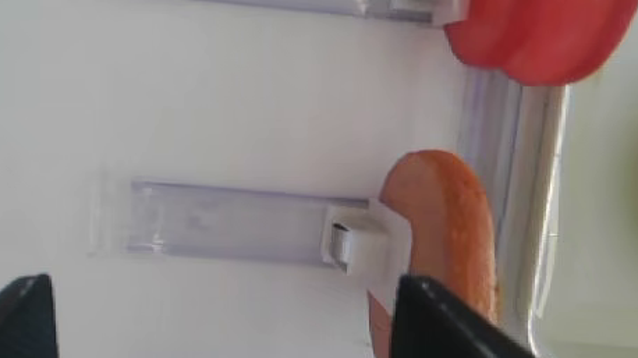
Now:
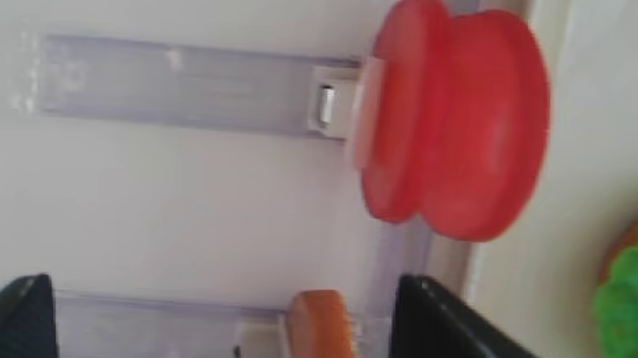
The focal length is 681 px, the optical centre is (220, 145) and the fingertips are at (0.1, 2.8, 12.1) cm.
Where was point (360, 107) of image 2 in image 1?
out of view
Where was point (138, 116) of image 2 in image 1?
out of view
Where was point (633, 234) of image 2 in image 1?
out of view
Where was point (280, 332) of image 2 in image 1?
[375, 209]
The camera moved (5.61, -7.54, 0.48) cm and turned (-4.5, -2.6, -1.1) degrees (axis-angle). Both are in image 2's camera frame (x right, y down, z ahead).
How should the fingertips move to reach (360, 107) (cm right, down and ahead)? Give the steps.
Same point in image 1: out of view, so can't triangulate
Depth by eye ≈ 23.8 cm
Right of the camera = (x - centre x) · depth / focal length = (360 - 220) · 23.8 / 681 = 4.9 cm
Down from the camera = (y - centre y) · depth / focal length = (107 - 145) · 23.8 / 681 = -1.3 cm
Offset = (right, down, depth) - fingertips = (4.9, -1.3, 23.8) - (0.1, 2.8, 12.1) = (4.8, -4.1, 11.7) cm
Between the fingers? no
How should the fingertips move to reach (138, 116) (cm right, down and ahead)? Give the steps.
Same point in image 1: out of view, so can't triangulate
Depth by eye ≈ 28.9 cm
Right of the camera = (x - centre x) · depth / focal length = (138 - 220) · 28.9 / 681 = -3.5 cm
Down from the camera = (y - centre y) · depth / focal length = (116 - 145) · 28.9 / 681 = -1.2 cm
Offset = (right, down, depth) - fingertips = (-3.5, -1.2, 28.9) - (0.1, 2.8, 12.1) = (-3.6, -4.0, 16.8) cm
Between the fingers? no
